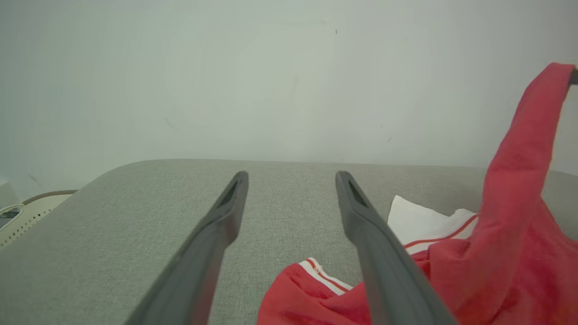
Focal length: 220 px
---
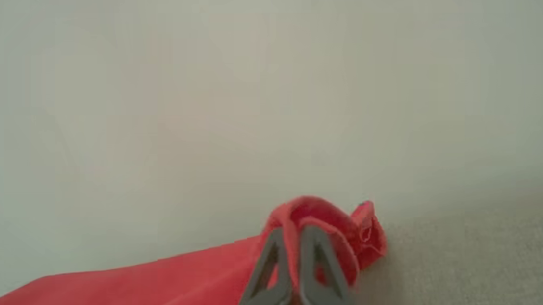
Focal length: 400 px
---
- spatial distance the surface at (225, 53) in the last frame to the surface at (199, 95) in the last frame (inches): 2.0
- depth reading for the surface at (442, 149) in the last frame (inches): 14.6
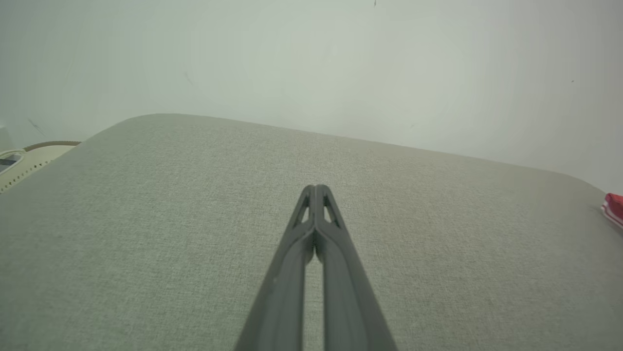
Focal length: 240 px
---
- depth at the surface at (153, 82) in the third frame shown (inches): 22.2
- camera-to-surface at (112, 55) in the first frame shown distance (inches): 19.2
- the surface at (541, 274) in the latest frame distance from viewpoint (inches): 9.1
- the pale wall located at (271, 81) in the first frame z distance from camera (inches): 20.2
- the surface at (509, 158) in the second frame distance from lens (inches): 14.1
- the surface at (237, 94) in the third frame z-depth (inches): 22.8
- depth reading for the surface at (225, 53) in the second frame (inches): 14.4
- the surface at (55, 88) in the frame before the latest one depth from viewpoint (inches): 16.2
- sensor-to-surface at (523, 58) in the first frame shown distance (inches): 19.7
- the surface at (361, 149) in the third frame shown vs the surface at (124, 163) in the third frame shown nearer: surface at (124, 163) in the third frame shown
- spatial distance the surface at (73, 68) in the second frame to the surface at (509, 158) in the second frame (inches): 16.8
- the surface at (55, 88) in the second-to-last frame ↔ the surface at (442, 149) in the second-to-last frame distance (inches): 15.1
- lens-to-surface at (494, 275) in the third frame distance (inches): 8.8
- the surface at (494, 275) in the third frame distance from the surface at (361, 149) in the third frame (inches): 9.5
